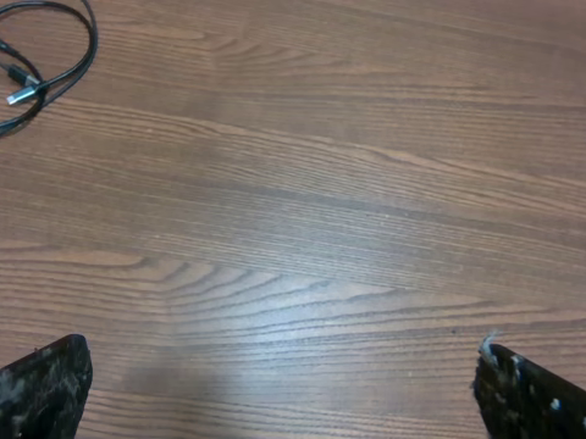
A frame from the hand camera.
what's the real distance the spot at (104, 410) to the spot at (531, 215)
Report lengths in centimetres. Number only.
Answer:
49.2
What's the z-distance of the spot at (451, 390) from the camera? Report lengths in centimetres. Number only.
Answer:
38.5
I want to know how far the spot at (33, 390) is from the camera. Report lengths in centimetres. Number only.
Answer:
7.4
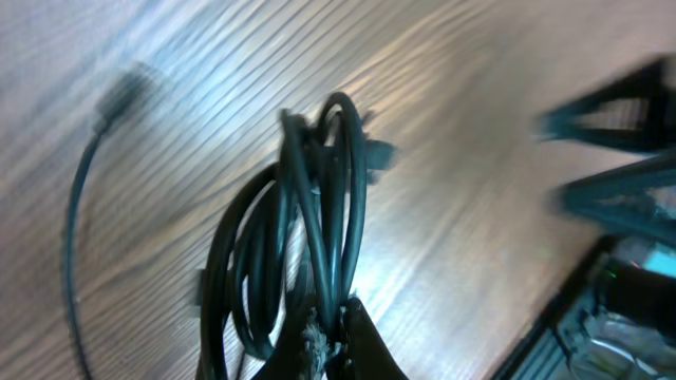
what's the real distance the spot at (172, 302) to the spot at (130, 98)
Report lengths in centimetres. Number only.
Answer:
14.1
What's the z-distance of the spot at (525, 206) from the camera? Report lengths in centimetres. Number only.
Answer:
38.7
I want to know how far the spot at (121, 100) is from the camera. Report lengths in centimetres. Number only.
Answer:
21.6
